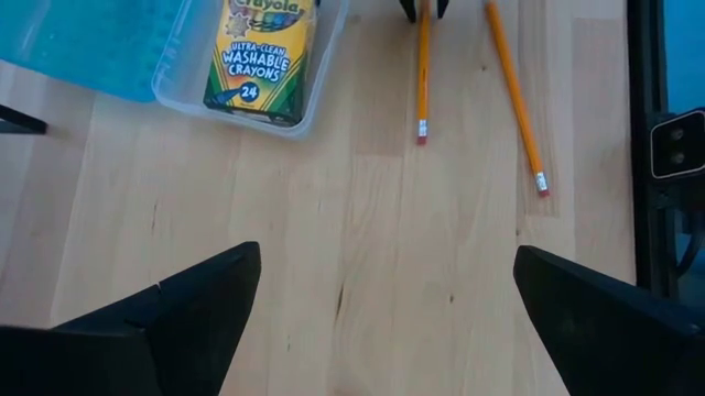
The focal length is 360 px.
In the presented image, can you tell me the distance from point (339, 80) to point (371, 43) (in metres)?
0.045

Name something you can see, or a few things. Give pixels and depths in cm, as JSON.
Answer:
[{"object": "yellow-green crayon box", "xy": [259, 55], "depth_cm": 27.5}]

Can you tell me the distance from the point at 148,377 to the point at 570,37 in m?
0.378

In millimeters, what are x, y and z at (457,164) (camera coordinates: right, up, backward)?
(85, 31, -296)

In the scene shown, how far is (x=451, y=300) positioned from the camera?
10.95 inches

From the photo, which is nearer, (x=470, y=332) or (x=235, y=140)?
(x=470, y=332)

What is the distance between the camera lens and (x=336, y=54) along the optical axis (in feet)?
1.038

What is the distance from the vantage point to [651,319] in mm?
63

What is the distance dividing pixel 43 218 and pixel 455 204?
0.350 metres

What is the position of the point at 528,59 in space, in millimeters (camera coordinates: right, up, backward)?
(150, 124, -308)

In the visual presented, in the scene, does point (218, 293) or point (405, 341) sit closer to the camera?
point (218, 293)

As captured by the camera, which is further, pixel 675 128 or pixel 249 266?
pixel 675 128

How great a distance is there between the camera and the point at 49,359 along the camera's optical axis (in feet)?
0.139

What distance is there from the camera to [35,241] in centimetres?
30.1

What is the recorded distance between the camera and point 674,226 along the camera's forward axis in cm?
27.7

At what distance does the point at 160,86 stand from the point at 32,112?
14.0 cm

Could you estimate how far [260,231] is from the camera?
0.294 m

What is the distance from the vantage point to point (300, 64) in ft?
0.908
